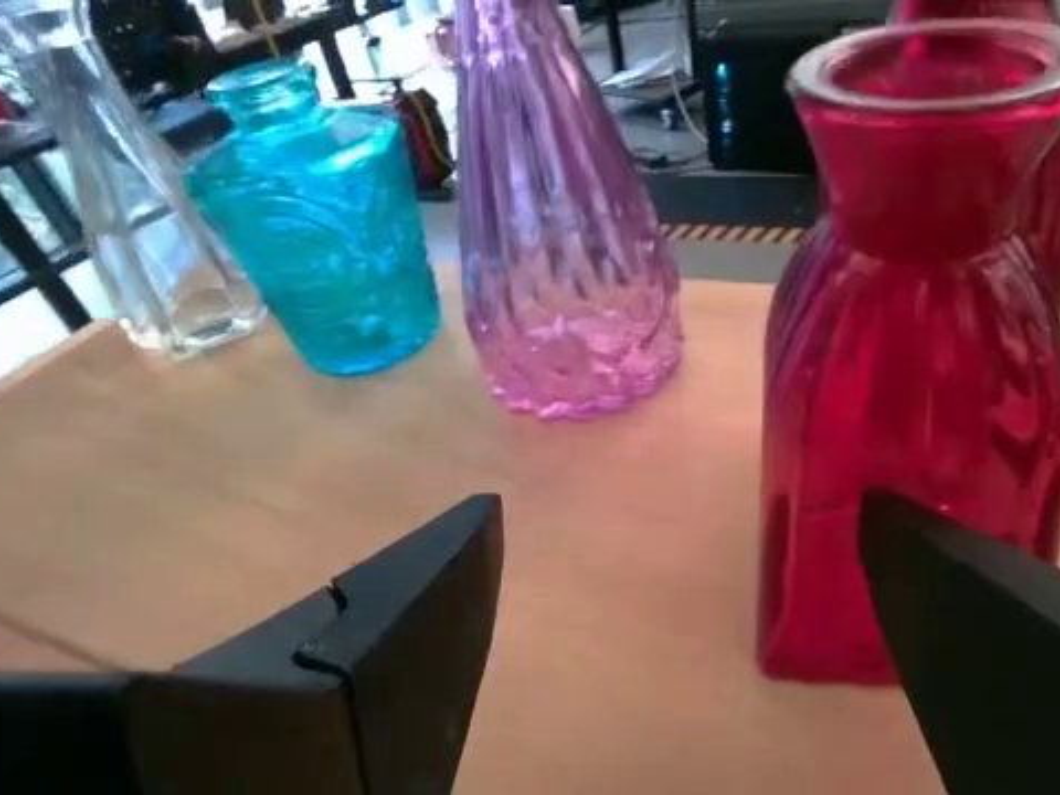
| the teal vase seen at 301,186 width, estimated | 63 mm |
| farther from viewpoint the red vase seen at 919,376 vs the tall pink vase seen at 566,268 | the tall pink vase |
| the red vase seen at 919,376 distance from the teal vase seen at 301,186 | 184 mm |
